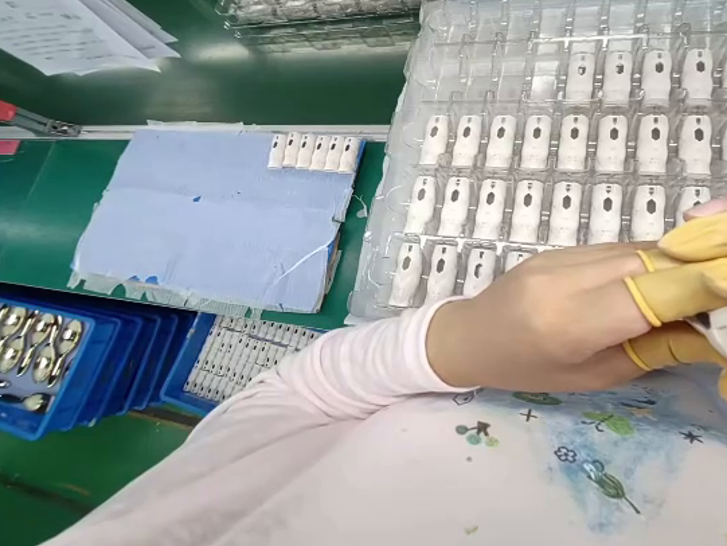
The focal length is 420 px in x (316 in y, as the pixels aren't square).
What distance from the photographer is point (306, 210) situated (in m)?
0.685

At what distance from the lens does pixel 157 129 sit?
83.6cm

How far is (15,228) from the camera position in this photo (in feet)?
3.385

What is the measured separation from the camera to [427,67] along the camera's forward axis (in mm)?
418

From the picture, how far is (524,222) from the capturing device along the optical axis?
36.7 cm

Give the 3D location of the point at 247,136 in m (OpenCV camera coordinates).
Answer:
(-0.204, -0.326, 0.746)

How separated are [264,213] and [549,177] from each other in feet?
1.608

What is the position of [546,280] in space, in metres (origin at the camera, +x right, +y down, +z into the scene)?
(0.067, 0.004, 0.149)

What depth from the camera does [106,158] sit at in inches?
37.59

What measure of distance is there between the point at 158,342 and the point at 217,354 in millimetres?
270

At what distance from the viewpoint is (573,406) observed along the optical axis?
248 mm

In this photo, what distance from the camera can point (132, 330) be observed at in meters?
1.449

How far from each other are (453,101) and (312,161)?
329 millimetres

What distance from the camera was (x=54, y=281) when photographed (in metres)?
0.990

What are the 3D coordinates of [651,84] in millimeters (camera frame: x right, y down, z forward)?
(270, -231, 327)
